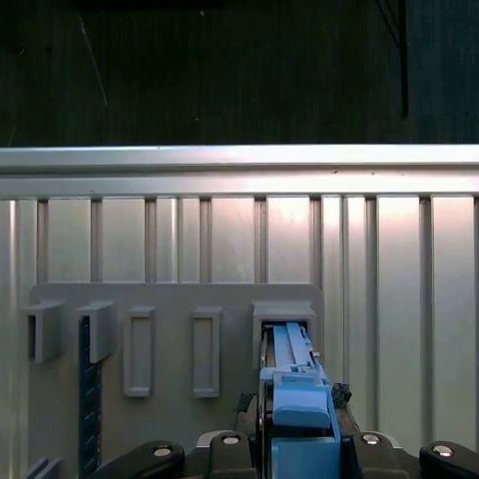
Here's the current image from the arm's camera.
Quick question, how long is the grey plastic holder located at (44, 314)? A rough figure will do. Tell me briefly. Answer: Around 39 mm, longest side.
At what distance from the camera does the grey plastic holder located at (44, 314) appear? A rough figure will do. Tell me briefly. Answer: Around 257 mm.
